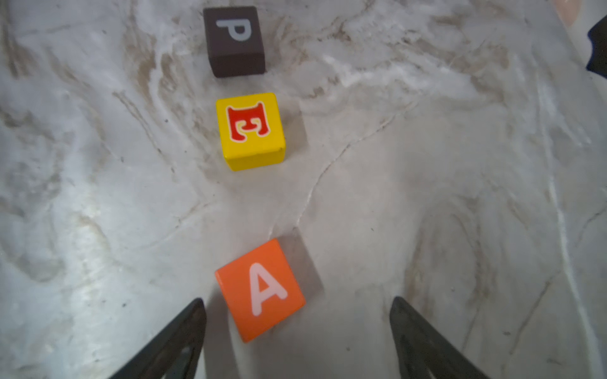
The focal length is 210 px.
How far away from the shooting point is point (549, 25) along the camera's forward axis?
16.7 cm

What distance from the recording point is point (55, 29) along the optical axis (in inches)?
4.58

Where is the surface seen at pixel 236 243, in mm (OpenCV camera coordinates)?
(-31, 26, 105)

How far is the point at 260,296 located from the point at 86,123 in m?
0.120

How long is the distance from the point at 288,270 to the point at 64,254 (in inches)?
3.99

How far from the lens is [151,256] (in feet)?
0.326

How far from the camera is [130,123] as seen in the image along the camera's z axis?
111mm

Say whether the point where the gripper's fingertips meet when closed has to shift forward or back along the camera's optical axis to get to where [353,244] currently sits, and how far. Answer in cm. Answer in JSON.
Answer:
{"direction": "forward", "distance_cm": 1.7}

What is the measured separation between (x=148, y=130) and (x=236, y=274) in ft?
0.277

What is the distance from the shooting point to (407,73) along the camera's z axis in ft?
0.459

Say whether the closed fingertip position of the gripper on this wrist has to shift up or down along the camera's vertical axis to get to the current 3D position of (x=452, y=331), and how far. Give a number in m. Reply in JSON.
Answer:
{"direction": "down", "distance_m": 0.019}

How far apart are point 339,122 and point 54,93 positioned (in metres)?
0.151

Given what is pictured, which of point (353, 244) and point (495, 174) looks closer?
point (353, 244)

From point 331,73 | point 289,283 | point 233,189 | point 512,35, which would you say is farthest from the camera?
point 512,35

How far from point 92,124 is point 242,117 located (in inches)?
3.16

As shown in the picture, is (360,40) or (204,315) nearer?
(204,315)

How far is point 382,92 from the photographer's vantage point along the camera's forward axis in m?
0.134

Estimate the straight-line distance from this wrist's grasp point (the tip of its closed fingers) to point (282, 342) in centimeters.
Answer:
1.9

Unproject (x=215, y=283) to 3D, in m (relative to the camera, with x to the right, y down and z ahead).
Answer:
(-0.040, 0.042, 0.101)

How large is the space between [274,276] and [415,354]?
60mm

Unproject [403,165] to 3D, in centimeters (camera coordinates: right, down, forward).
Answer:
(6.2, -1.3, 12.6)

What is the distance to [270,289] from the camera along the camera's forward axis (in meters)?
0.089

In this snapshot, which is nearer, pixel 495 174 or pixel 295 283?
pixel 295 283

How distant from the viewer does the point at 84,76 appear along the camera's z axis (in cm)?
11.3

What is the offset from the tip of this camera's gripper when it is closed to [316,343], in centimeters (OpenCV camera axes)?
(0.8, 1.8, 0.6)

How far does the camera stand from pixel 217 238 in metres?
0.105

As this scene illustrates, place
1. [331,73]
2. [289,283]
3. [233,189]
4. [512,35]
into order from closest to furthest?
1. [289,283]
2. [233,189]
3. [331,73]
4. [512,35]
